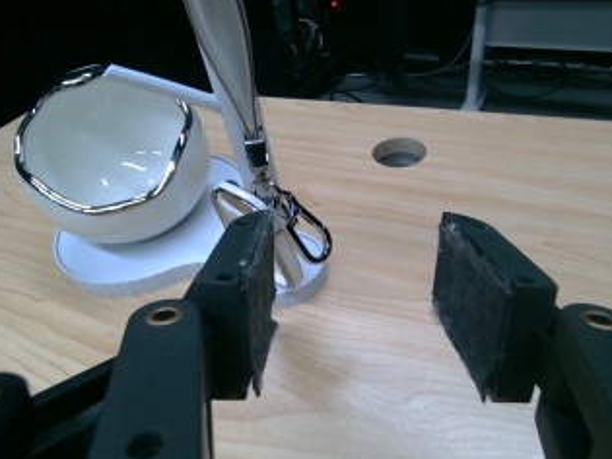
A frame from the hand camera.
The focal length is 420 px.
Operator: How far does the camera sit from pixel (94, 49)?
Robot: about 1.34 metres
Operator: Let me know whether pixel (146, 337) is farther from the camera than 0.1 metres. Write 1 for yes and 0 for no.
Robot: 0
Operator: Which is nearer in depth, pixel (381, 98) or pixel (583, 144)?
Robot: pixel (583, 144)
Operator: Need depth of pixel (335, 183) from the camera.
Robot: about 0.37 metres
